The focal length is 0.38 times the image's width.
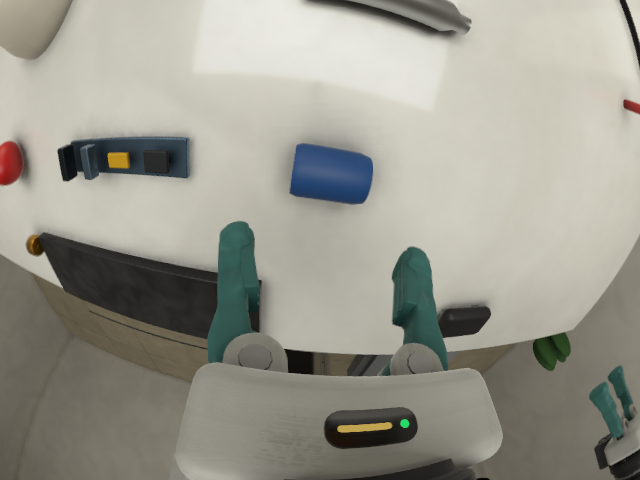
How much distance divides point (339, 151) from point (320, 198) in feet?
0.130

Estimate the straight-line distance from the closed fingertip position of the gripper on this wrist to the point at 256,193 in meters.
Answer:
0.129

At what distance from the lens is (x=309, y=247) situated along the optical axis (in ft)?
0.851

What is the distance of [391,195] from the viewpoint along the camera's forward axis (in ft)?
0.742

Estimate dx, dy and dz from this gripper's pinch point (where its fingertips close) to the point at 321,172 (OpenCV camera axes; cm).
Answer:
(-0.3, -5.4, 4.8)

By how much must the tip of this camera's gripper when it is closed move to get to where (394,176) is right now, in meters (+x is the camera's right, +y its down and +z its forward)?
(0.066, -0.065, 0.092)

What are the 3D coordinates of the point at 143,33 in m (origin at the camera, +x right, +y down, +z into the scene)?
(-0.162, -0.190, 0.122)

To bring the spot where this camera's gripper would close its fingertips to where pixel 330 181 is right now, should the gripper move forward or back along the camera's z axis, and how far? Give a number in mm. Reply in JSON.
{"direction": "forward", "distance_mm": 51}

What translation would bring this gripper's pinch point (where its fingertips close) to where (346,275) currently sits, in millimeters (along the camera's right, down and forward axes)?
(27, 36, 160)

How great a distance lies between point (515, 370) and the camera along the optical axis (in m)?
1.915

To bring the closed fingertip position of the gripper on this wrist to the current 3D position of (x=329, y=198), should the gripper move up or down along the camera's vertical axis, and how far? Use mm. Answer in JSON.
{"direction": "up", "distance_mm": 38}

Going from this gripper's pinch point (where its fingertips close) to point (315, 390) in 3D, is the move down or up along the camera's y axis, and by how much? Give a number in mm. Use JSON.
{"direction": "down", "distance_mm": 24}

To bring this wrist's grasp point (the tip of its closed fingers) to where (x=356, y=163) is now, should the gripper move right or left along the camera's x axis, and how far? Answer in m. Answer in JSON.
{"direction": "right", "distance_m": 0.023}

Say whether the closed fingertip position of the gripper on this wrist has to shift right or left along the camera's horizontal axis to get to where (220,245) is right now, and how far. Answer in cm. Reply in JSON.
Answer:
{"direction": "left", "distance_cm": 4.6}

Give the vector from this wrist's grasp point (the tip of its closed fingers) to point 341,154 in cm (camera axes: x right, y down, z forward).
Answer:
(1.2, -7.0, 5.2)

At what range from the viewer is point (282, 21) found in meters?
0.136

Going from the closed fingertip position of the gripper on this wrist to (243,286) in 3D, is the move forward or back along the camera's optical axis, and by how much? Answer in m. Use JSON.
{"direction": "back", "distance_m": 0.041}

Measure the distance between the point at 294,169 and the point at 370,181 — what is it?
0.057 m

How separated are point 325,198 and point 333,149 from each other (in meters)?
0.039

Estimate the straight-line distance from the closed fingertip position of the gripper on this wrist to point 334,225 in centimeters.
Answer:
12.4
